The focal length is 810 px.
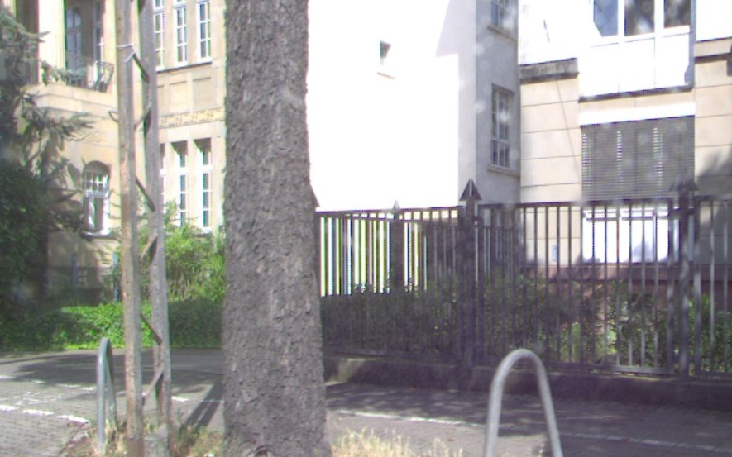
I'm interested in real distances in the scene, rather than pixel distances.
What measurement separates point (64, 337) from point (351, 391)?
8.03 m

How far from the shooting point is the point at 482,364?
9136 millimetres

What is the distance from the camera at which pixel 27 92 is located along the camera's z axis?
1973 centimetres

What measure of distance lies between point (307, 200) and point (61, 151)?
701 inches

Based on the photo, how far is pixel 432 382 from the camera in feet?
30.1

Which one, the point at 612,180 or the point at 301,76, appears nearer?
the point at 301,76

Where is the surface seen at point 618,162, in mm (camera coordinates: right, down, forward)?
(4491, -1153, 14058)

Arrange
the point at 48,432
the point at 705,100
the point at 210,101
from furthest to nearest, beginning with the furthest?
the point at 210,101
the point at 705,100
the point at 48,432

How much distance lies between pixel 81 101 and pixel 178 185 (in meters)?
3.09

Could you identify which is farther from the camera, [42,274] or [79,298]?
[42,274]

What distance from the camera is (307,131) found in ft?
17.2

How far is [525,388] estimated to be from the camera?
27.7 feet

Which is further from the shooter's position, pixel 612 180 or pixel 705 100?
pixel 612 180

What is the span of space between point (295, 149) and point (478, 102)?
1844 centimetres

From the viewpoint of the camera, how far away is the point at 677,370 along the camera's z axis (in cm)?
802

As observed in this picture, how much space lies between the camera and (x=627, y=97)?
45.8 ft

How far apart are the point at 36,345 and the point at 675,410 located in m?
11.7

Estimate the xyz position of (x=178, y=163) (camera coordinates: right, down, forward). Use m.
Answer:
(-4.59, -1.55, 21.72)

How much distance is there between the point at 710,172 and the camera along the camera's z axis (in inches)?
509

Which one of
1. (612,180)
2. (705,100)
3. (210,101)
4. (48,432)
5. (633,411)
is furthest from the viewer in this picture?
(210,101)

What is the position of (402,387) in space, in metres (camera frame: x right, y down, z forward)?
(0.43, 1.77, 9.38)

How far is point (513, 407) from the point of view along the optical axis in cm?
786

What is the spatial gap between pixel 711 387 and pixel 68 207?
17.9 meters
